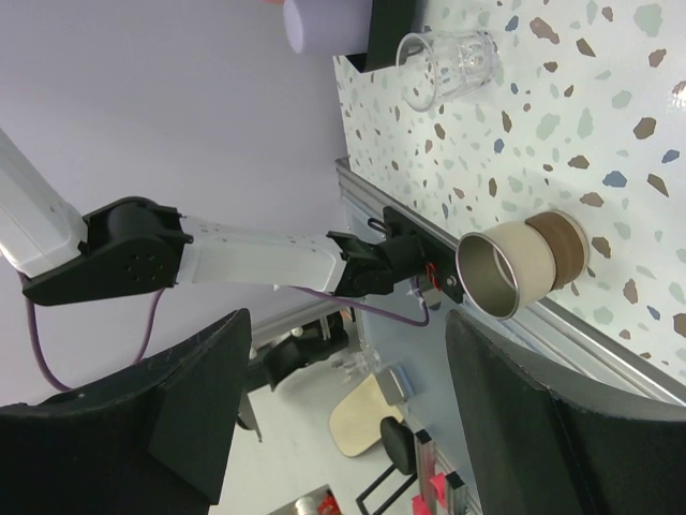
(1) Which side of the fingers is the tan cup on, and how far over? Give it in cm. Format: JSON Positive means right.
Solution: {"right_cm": 12.2}
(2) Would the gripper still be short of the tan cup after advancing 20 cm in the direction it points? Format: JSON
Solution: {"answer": false}
